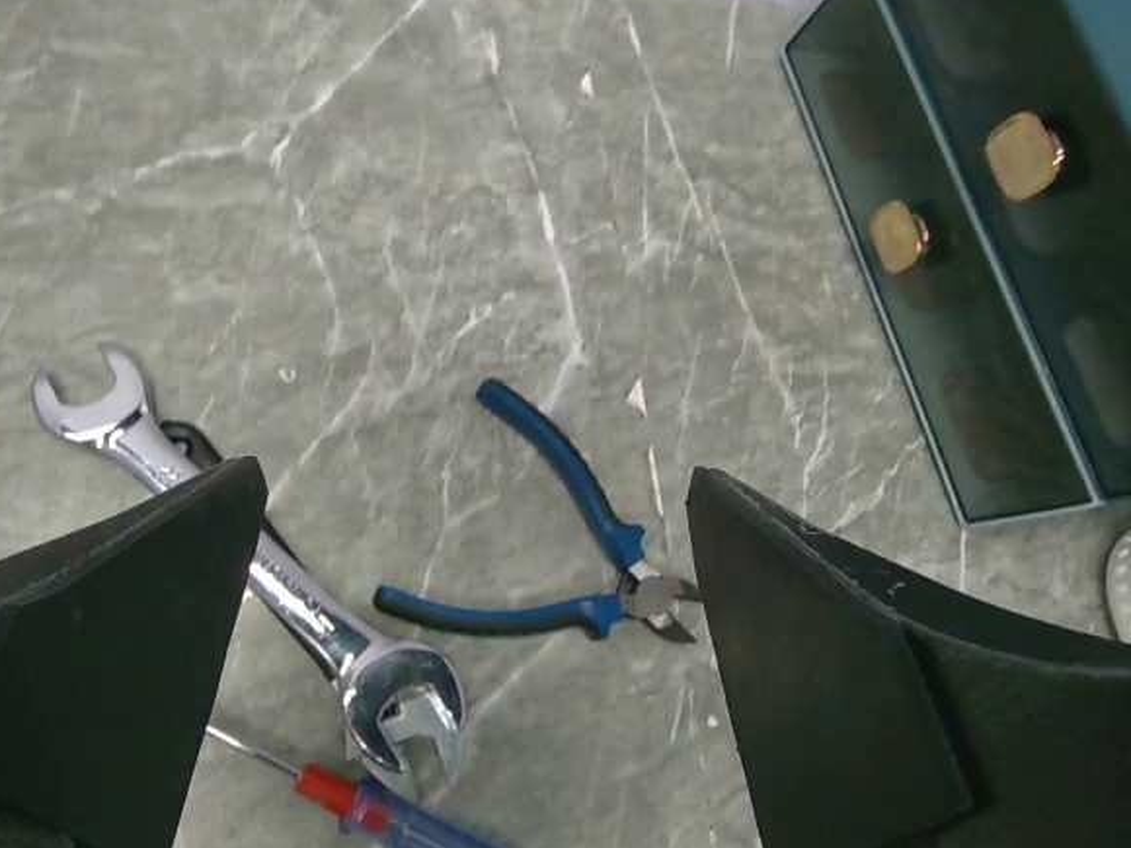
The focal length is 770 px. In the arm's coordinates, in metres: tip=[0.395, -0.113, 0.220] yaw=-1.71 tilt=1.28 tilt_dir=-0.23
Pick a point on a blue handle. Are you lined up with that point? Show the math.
Blue handle: at (617, 537)
Where the gripper would land, going straight down: (351, 598)
Gap right in the image ≈ 0.116 m
Gap up in the image ≈ 0.031 m
Image right, in the arm's axes = (cos(yaw), sin(yaw)) = (cos(-1.71), sin(-1.71)) = (-0.139, -0.990)
Image up, in the arm's axes = (-sin(yaw), cos(yaw)) = (0.990, -0.139)
Move = gap right × image right + gap up × image up = 0.116 × (-0.139, -0.990) + 0.031 × (0.990, -0.139) = (0.015, -0.119) m
New position = tip + move = (0.395, -0.113) + (0.015, -0.119) = (0.410, -0.232) m
Distance to move = √(0.015² + (-0.119)²) = 0.120 m
Lined up (within 0.02 m)? 0.120 ≥ 0.02, so no
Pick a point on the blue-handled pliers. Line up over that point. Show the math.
Blue-handled pliers: at (648, 591)
Where the gripper would land, going straight down: (351, 598)
Gap right in the image ≈ 0.132 m
Gap up in the image ≈ 0.008 m
Image right, in the arm's axes = (cos(yaw), sin(yaw)) = (cos(-1.71), sin(-1.71)) = (-0.139, -0.990)
Image up, in the arm's axes = (-sin(yaw), cos(yaw)) = (0.990, -0.139)
Move = gap right × image right + gap up × image up = 0.132 × (-0.139, -0.990) + 0.008 × (0.990, -0.139) = (-0.010, -0.132) m
New position = tip + move = (0.395, -0.113) + (-0.010, -0.132) = (0.385, -0.245) m
Distance to move = √((-0.010)² + (-0.132)²) = 0.132 m
Lined up already (within 0.02 m)? 0.132 ≥ 0.02, so no
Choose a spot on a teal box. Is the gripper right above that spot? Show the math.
Teal box: at (960, 73)
Where the gripper would land, going straight down: (351, 598)
Gap right in the image ≈ 0.277 m
Gap up in the image ≈ 0.267 m
Image right, in the arm's axes = (cos(yaw), sin(yaw)) = (cos(-1.71), sin(-1.71)) = (-0.139, -0.990)
Image up, in the arm's axes = (-sin(yaw), cos(yaw)) = (0.990, -0.139)
Move = gap right × image right + gap up × image up = 0.277 × (-0.139, -0.990) + 0.267 × (0.990, -0.139) = (0.226, -0.311) m
New position = tip + move = (0.395, -0.113) + (0.226, -0.311) = (0.621, -0.424) m
Distance to move = √(0.226² + (-0.311)²) = 0.384 m
Lined up (within 0.02 m)? 0.384 ≥ 0.02, so no
